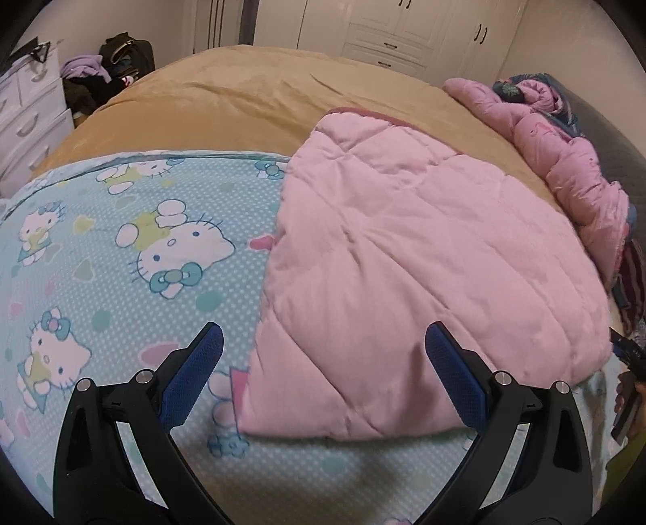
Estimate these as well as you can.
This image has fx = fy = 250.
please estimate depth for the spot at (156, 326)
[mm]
162 mm.
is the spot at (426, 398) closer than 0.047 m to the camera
no
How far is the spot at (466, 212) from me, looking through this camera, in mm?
I'd say 172 mm.
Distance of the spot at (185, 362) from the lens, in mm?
Maybe 74 mm.
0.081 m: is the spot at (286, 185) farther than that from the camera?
yes
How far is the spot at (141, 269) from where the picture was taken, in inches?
Close to 7.2 in.
